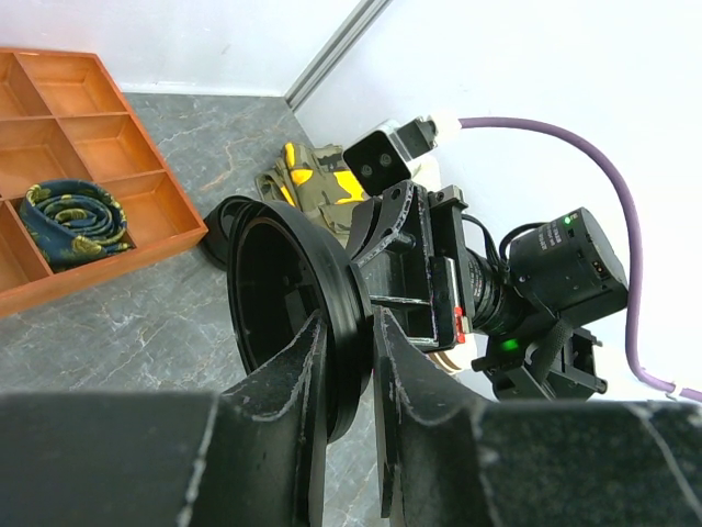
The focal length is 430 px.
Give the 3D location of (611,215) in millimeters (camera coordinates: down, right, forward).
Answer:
(-74, 384, 644)

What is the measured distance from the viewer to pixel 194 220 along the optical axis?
0.514 metres

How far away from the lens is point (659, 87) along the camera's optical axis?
1.830 feet

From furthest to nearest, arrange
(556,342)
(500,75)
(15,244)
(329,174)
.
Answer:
1. (329,174)
2. (500,75)
3. (15,244)
4. (556,342)

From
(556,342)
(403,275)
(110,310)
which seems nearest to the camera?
(403,275)

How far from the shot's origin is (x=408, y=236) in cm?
24.7

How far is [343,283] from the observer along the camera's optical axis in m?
0.129

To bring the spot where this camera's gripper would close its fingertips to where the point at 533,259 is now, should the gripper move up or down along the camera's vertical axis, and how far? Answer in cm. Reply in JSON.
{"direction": "up", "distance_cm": 2.2}

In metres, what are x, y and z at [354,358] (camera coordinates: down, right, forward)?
(0.028, -0.001, 0.127)

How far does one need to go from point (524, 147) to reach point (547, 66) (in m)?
0.119

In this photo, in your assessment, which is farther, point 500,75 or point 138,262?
point 500,75

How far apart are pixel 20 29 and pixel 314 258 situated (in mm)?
530

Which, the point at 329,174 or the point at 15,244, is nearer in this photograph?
the point at 15,244

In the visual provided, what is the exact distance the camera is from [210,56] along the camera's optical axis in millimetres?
640

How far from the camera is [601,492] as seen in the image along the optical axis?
2.9 cm

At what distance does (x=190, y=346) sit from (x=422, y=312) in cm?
34.3

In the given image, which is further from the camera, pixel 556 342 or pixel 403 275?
pixel 556 342

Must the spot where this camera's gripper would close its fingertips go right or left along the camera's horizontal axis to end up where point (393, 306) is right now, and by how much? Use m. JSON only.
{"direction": "right", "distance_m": 0.021}

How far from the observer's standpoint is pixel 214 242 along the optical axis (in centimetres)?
52.4

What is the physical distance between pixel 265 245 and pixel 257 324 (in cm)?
3.7

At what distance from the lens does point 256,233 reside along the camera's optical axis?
161 millimetres

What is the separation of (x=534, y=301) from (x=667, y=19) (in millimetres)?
495

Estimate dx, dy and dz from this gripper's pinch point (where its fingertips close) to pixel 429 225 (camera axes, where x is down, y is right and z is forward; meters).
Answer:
(-0.042, 0.044, 0.107)

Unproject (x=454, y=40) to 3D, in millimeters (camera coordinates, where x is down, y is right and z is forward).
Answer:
(-360, 156, 684)

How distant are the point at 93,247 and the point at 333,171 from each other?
440 millimetres

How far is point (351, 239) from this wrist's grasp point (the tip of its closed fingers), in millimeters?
126

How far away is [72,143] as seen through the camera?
0.456 metres
